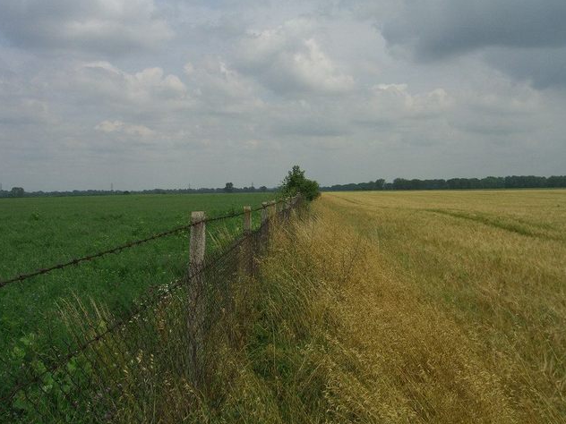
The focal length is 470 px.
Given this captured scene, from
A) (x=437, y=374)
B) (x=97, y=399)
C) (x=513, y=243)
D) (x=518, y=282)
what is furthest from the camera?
(x=513, y=243)

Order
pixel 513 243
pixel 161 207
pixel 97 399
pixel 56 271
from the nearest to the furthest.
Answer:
pixel 97 399 → pixel 56 271 → pixel 513 243 → pixel 161 207

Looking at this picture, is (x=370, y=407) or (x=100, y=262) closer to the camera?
(x=370, y=407)

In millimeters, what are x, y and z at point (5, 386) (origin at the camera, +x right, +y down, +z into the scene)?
(-2512, 1587, 4228)

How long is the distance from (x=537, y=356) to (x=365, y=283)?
6.55ft

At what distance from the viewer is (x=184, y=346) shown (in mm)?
3469

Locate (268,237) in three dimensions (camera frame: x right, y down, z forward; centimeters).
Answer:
(-27, 46, 836)

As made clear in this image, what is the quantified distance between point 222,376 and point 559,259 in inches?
337

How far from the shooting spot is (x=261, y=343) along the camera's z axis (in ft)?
16.5

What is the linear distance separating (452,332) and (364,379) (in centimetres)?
119

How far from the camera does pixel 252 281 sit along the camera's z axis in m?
5.91

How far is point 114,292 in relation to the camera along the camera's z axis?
7.85 meters

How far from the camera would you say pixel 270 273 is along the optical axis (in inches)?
250

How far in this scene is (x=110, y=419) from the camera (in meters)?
3.13

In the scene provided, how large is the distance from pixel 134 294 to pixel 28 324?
1.57 metres

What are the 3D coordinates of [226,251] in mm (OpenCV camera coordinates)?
(-580, 407, 4757)

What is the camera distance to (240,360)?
4357 millimetres

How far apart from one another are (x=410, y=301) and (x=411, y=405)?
2344mm

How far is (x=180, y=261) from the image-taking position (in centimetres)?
1046

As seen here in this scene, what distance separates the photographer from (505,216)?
23.5 meters

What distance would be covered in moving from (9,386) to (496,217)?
23.5m

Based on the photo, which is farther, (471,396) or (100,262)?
(100,262)
